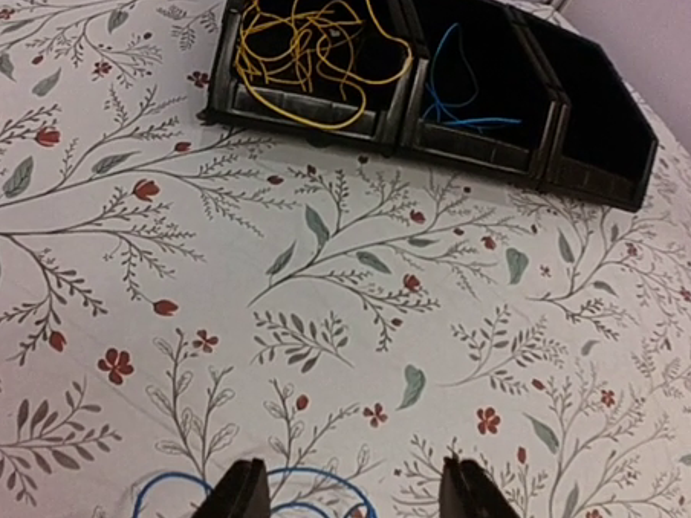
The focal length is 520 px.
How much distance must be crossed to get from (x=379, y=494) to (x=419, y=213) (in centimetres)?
18.6

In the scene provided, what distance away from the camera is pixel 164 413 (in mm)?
222

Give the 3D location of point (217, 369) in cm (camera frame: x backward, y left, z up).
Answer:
(-24.3, 6.1, -5.3)

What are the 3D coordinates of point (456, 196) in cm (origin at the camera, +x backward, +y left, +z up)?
(-36.8, -8.0, 4.5)

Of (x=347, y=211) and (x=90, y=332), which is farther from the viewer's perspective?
(x=347, y=211)

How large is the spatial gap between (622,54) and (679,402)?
58.2 cm

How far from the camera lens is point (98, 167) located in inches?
10.87

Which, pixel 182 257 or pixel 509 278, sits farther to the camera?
pixel 509 278

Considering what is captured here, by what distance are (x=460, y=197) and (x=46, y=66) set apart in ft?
1.017

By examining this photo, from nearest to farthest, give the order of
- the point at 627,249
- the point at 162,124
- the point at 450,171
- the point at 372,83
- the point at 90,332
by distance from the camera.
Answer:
the point at 90,332
the point at 162,124
the point at 372,83
the point at 450,171
the point at 627,249

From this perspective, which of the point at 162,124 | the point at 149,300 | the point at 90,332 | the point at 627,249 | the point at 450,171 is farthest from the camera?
the point at 627,249

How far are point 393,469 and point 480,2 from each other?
1.238 feet

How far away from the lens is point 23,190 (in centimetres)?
25.1

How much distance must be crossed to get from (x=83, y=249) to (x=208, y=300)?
7.2 cm

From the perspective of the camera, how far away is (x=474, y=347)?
11.89 inches

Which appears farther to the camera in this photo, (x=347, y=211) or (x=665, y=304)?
(x=665, y=304)

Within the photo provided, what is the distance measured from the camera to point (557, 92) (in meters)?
0.351

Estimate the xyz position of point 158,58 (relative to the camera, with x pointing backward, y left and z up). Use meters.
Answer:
(-0.340, 0.136, 0.142)

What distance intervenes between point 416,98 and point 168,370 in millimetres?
217

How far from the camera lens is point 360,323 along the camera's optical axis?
0.933 feet

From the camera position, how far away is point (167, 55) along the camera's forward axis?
13.56 inches

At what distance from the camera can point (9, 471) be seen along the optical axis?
18.1cm

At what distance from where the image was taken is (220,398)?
236mm
